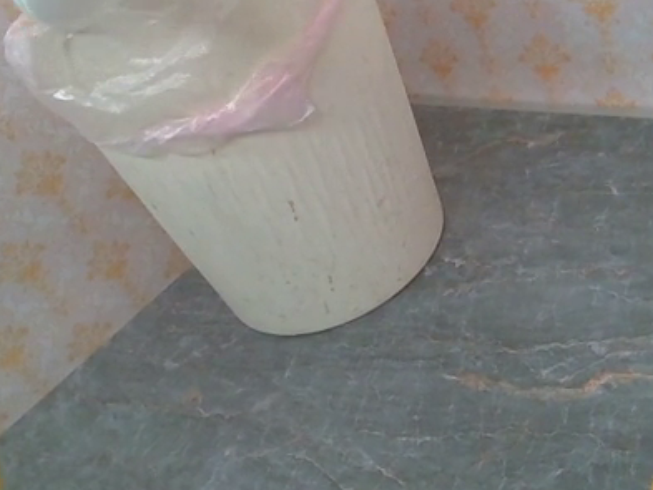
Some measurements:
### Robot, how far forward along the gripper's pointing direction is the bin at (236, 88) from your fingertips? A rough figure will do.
~0.32 m

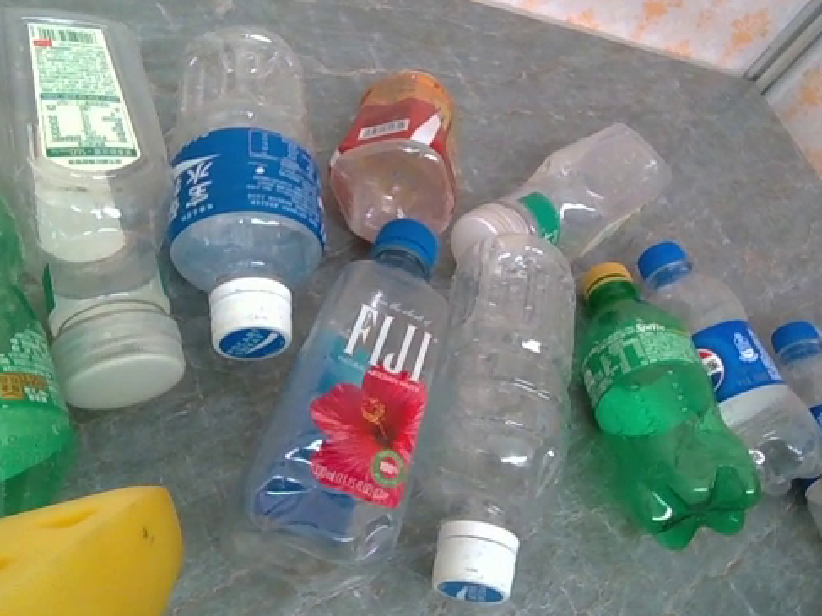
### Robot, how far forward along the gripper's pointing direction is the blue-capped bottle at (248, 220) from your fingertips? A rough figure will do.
~0.17 m

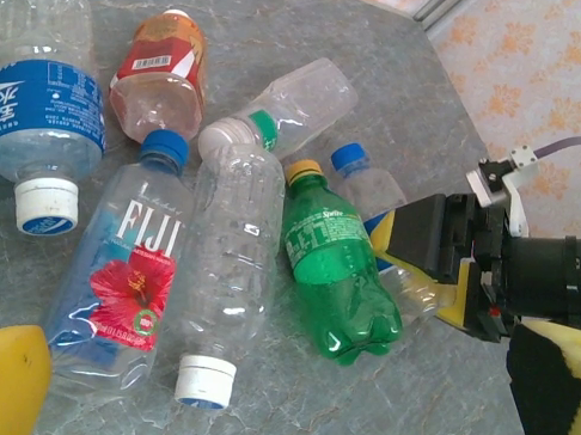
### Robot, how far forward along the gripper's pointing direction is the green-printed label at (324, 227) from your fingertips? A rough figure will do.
~0.22 m

